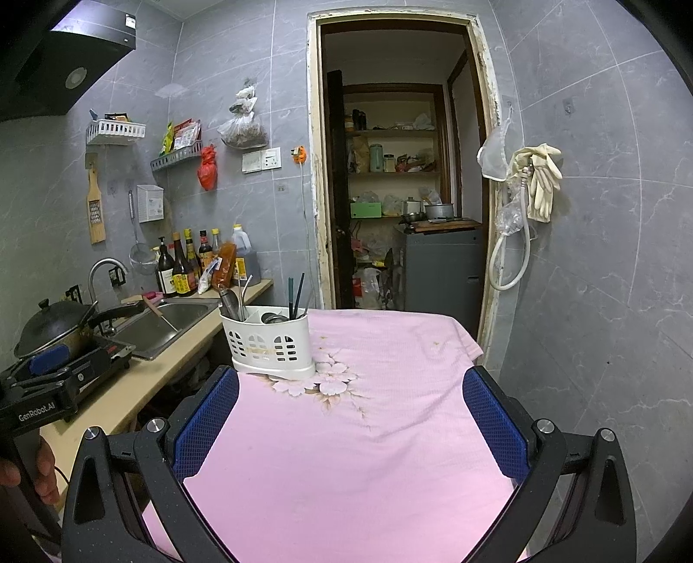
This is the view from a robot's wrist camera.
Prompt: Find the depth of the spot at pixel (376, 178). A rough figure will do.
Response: 212 centimetres.

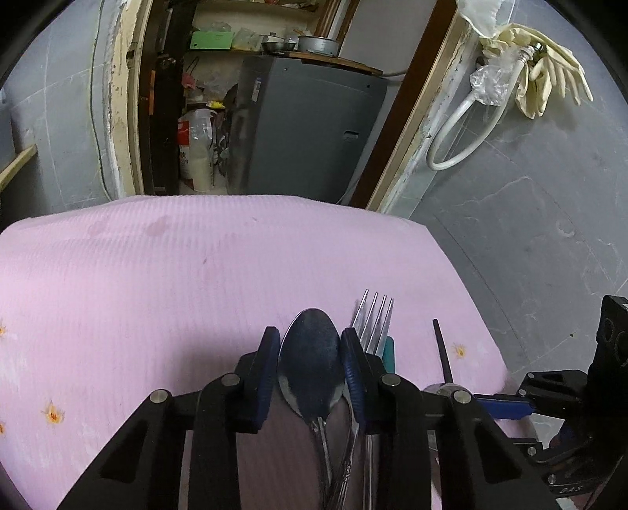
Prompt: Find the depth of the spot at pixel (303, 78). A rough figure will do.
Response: 60 centimetres.

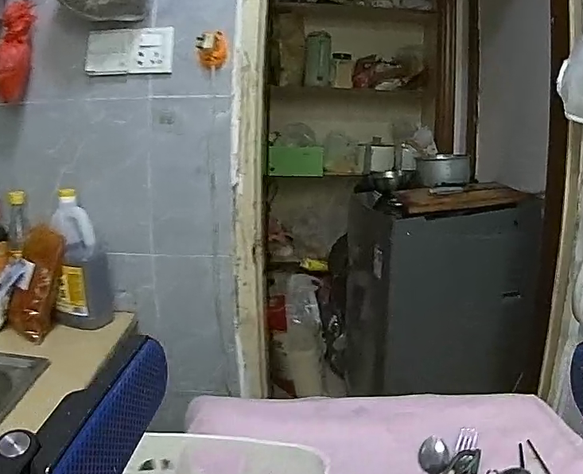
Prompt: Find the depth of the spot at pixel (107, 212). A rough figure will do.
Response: 89 centimetres.

